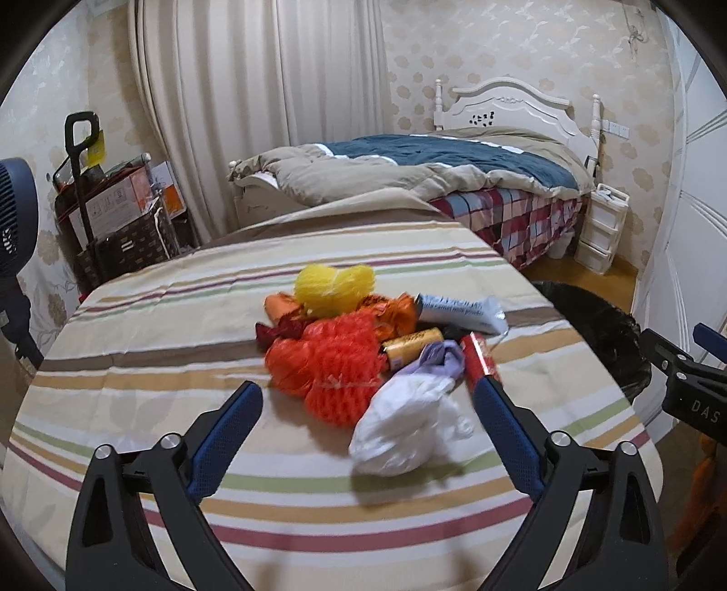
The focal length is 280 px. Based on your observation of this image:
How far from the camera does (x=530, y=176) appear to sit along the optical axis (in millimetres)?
803

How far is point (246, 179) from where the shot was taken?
44.71 inches

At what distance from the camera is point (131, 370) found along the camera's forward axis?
0.738ft

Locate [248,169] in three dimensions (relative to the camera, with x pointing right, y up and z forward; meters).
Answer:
(-0.572, 0.663, 1.166)

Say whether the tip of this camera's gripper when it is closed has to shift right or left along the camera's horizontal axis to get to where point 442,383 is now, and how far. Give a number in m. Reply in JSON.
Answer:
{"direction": "right", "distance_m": 0.047}

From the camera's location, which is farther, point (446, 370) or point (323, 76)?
point (323, 76)

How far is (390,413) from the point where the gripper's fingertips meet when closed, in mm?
26

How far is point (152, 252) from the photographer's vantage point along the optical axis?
0.883m

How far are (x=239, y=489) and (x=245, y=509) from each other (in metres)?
0.015

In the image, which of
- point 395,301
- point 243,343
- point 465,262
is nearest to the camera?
point 395,301

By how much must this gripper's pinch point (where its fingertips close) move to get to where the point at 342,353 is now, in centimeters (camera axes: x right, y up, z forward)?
(-1.3, 0.6, 3.1)

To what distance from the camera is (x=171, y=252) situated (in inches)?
40.99

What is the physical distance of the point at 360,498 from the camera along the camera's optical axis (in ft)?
0.465

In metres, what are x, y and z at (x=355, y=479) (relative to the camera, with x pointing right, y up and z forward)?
(-0.006, -0.111, 0.152)

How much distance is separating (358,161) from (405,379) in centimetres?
72.3

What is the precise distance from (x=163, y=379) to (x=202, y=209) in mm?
1877

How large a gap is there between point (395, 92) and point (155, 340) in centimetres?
287.4

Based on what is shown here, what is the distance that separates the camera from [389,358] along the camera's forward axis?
209 millimetres

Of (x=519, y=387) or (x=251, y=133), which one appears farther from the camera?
(x=251, y=133)

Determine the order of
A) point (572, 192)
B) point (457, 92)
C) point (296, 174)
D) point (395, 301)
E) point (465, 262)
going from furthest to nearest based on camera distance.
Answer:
point (457, 92)
point (572, 192)
point (296, 174)
point (465, 262)
point (395, 301)

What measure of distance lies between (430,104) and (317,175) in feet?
7.762

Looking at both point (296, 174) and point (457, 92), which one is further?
point (457, 92)

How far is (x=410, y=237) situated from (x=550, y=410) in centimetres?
31.3

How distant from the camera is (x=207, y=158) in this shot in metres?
1.507

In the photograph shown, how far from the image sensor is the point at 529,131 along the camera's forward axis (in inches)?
58.51

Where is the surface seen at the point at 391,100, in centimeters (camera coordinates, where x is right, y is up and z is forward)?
(26.0, 198.9, 217.7)

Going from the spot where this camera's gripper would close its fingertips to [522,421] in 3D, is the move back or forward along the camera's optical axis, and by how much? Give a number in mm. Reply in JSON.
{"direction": "back", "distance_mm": 55}
